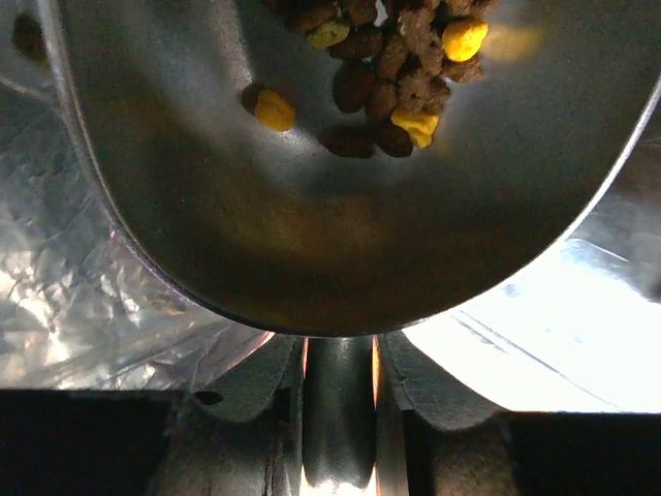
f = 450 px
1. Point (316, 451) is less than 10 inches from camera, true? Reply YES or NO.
YES
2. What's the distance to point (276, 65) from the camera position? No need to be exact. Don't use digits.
five inches
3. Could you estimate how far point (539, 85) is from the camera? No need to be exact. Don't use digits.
four inches
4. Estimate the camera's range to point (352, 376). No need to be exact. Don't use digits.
four inches
